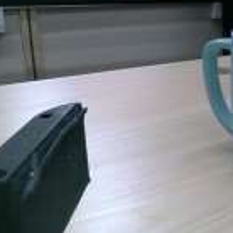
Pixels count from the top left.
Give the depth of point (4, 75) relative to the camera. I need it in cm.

149

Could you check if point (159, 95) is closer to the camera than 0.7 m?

yes

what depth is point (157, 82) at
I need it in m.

0.50

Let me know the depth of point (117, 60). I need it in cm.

167

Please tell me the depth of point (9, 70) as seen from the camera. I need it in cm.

149

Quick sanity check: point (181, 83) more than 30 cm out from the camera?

yes

